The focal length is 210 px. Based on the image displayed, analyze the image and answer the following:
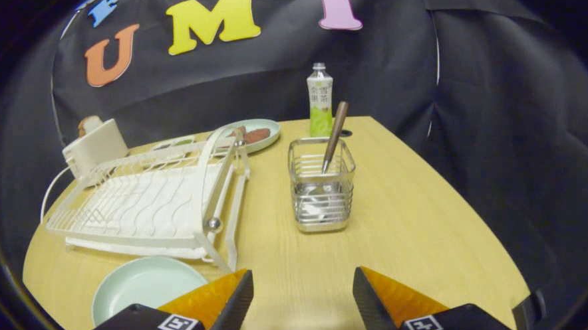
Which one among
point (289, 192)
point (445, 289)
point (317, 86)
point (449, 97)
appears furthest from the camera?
point (449, 97)

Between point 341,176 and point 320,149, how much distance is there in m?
0.260

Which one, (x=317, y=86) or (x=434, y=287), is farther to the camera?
(x=317, y=86)

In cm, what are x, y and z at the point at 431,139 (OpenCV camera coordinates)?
(60.3, -15.1, 80.5)

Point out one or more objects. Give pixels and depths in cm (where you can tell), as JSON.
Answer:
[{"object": "pale green plate", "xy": [144, 286], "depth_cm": 16.0}, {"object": "wooden table", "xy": [406, 223], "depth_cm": 25.5}, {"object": "white toaster", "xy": [94, 143]}, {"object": "bottle", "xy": [320, 100], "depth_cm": 46.6}, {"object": "wire basket", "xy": [321, 186]}, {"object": "white dish rack", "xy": [147, 206], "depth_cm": 31.2}]

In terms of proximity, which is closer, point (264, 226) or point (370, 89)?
point (264, 226)

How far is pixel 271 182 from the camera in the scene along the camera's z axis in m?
0.379

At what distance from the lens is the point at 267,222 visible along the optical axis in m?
0.287

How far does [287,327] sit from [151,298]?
156 millimetres

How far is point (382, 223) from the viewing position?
0.263 metres

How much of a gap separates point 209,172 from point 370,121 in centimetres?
55.1

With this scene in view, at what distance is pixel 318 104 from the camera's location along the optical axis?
0.474 m

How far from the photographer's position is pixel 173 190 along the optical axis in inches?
13.99

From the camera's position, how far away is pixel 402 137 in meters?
0.826

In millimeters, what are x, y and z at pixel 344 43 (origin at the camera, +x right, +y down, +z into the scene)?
(169, -507, 628)

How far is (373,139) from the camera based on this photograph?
53.4cm

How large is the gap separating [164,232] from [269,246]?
16.7 cm

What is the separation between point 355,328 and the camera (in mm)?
133
